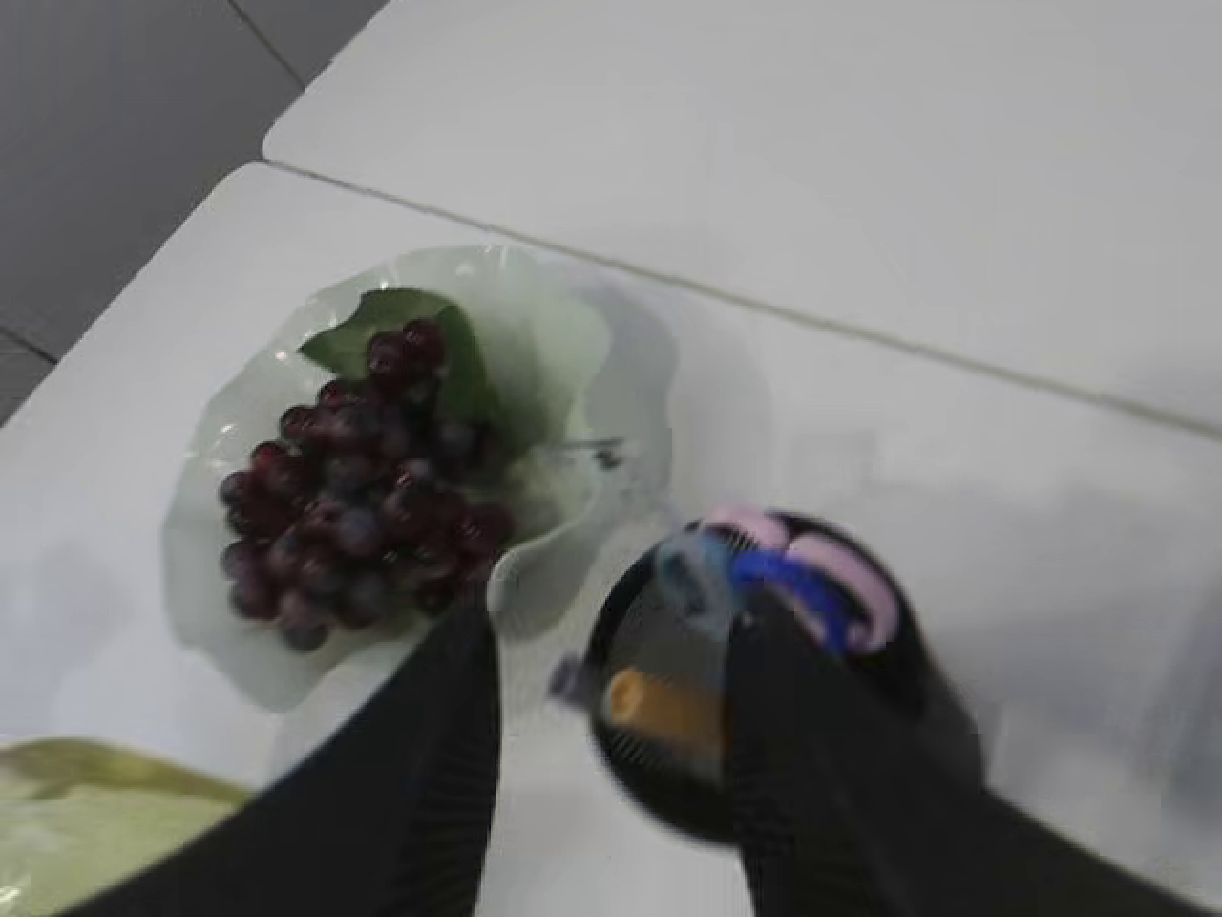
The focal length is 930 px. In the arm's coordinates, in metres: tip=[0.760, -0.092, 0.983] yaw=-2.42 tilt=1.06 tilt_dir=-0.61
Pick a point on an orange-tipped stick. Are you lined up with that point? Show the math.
Orange-tipped stick: pixel (659, 705)
Going straight down, the gripper lands at: (865, 857)
Offset right in the picture ≈ -0.023 m
Offset up in the picture ≈ 0.016 m
Picture right, in the arm's axes = (cos(yaw), sin(yaw)) = (cos(-2.42), sin(-2.42)) = (-0.751, -0.661)
Picture up, in the arm's axes = (-sin(yaw), cos(yaw)) = (0.661, -0.751)
Move = offset right × picture right + offset up × picture up = -0.023 × (-0.751, -0.661) + 0.016 × (0.661, -0.751) = (0.028, 0.003) m
New position = tip + move = (0.760, -0.092) + (0.028, 0.003) = (0.788, -0.089) m
Length of the move = √(0.028² + 0.003²) = 0.028 m
Lined up (within 0.02 m)? 0.028 ≥ 0.02, so no
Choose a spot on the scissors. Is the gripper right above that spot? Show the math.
Scissors: pixel (802, 575)
Going straight down, the gripper lands at: (865, 857)
Offset right in the picture ≈ 0.012 m, ignoring height (the point only appears left of the landing spot because of the viewpoint)
Offset up in the picture ≈ 0.040 m
Picture right, in the arm's axes = (cos(yaw), sin(yaw)) = (cos(-2.42), sin(-2.42)) = (-0.751, -0.661)
Picture up, in the arm's axes = (-sin(yaw), cos(yaw)) = (0.661, -0.751)
Move = offset right × picture right + offset up × picture up = 0.012 × (-0.751, -0.661) + 0.040 × (0.661, -0.751) = (0.017, -0.038) m
New position = tip + move = (0.760, -0.092) + (0.017, -0.038) = (0.777, -0.130) m
Length of the move = √(0.017² + (-0.038)²) = 0.042 m
Lined up (within 0.02 m)? 0.042 ≥ 0.02, so no
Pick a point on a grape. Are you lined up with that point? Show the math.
Grape: pixel (365, 505)
Going straight down, the gripper lands at: (865, 857)
Offset right in the picture ≈ -0.160 m
Offset up in the picture ≈ 0.129 m
Picture right, in the arm's axes = (cos(yaw), sin(yaw)) = (cos(-2.42), sin(-2.42)) = (-0.751, -0.661)
Picture up, in the arm's axes = (-sin(yaw), cos(yaw)) = (0.661, -0.751)
Move = offset right × picture right + offset up × picture up = -0.160 × (-0.751, -0.661) + 0.129 × (0.661, -0.751) = (0.205, 0.009) m
New position = tip + move = (0.760, -0.092) + (0.205, 0.009) = (0.965, -0.083) m
Length of the move = √(0.205² + 0.009²) = 0.205 m
Lined up (within 0.02 m)? 0.205 ≥ 0.02, so no
